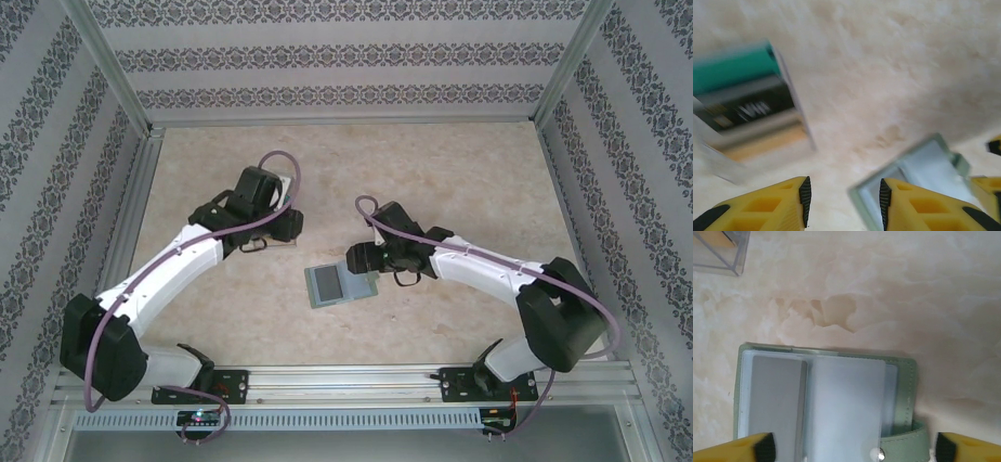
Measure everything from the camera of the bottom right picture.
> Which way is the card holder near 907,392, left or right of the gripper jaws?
right
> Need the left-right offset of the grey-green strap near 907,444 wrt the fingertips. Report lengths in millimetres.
right by 33 mm
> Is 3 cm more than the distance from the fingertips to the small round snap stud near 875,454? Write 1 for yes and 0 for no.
0
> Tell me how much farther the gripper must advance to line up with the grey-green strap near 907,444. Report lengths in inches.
about 1.3 in
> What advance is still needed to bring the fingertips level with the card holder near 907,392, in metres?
about 0.054 m
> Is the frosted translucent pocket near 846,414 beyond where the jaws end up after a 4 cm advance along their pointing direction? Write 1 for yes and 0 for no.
1
